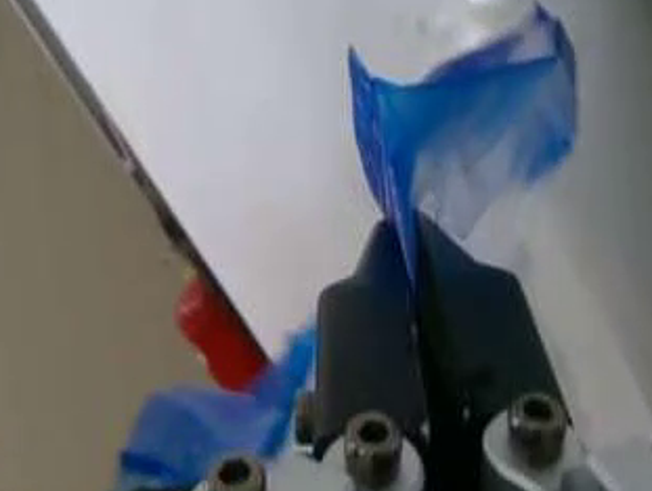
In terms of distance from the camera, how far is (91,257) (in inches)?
85.20

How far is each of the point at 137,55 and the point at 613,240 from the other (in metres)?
0.621

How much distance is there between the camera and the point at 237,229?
33.67 inches

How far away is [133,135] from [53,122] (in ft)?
4.543

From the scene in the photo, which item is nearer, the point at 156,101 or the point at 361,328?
the point at 361,328

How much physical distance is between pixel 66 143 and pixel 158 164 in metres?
1.394

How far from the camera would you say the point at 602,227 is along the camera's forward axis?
325 millimetres

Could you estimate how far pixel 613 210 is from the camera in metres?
0.323

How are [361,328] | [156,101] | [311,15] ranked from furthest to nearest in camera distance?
[156,101]
[311,15]
[361,328]

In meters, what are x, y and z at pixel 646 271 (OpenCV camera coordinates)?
(0.158, 0.010, 0.332)

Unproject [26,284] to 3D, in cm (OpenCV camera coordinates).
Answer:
(-91.1, 8.9, 207.6)

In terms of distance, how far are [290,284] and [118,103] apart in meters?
0.291

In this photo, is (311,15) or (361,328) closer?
(361,328)

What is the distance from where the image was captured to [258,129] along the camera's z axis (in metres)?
0.718

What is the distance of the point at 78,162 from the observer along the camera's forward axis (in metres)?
2.172

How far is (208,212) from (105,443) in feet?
4.743

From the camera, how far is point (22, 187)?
2093 millimetres

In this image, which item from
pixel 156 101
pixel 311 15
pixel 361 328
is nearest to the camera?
pixel 361 328

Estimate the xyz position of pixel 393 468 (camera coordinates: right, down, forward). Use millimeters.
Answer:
(9, 21, 86)

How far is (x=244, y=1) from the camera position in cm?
62.9

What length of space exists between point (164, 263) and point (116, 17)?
1.527 meters

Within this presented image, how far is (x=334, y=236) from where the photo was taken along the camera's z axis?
723 millimetres
